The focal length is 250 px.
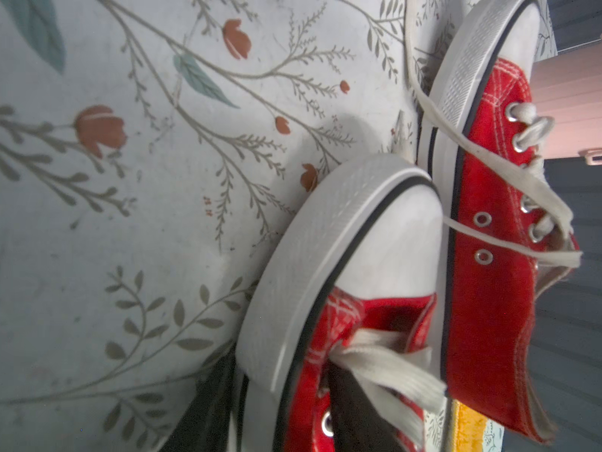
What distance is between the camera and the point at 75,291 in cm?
6.2

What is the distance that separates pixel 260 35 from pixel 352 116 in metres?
0.058

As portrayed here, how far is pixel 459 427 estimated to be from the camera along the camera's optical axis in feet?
0.871

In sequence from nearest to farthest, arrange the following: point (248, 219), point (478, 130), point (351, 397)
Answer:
point (351, 397) → point (248, 219) → point (478, 130)

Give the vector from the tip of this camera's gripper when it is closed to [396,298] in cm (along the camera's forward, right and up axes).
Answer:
(0.9, 4.6, 2.4)

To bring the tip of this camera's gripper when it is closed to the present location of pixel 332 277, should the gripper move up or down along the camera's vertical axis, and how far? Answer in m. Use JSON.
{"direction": "up", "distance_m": 0.035}

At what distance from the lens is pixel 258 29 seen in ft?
0.299

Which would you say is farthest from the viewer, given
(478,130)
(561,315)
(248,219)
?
(561,315)

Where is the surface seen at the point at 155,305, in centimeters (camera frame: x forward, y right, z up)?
(7.6, -4.6, -2.3)

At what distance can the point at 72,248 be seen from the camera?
0.198ft

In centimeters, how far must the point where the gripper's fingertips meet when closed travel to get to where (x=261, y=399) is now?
1.7

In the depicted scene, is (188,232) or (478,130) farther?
(478,130)

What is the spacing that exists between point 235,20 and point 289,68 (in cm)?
2.6

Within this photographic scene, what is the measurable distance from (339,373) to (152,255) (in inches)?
2.73

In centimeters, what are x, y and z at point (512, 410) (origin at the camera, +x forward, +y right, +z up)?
(15.7, 12.0, -9.8)

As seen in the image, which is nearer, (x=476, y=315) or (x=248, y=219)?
(x=248, y=219)

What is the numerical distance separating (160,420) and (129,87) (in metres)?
0.098

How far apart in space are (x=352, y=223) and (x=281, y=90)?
58 mm

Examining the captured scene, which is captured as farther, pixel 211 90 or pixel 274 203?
pixel 274 203

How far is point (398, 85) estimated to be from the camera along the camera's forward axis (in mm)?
157

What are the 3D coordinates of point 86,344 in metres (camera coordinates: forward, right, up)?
(0.064, -0.059, -0.031)

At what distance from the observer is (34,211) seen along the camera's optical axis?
0.055 meters

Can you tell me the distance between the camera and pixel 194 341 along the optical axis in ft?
0.280

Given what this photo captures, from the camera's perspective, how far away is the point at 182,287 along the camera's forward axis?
3.19 inches

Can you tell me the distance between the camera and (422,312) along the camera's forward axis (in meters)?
0.118

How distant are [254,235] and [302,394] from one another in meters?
0.053

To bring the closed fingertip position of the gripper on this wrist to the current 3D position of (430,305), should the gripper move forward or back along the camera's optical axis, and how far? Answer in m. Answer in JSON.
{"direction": "forward", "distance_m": 0.028}
